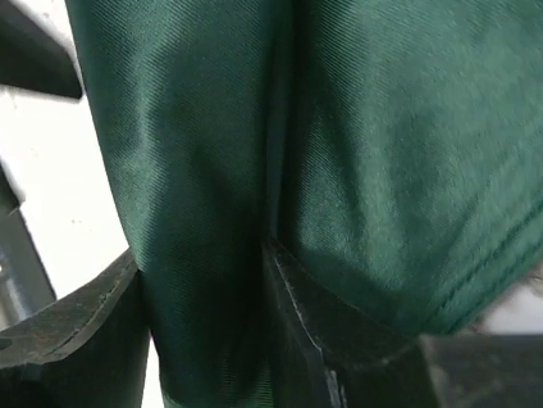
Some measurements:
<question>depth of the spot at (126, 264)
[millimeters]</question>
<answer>approximately 117 mm</answer>
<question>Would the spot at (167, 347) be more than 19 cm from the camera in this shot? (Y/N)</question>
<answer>N</answer>
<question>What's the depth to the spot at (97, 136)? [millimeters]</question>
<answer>approximately 115 mm</answer>
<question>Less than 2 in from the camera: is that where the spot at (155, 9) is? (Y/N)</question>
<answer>N</answer>
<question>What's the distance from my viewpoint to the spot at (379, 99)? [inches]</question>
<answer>approximately 4.5 in</answer>
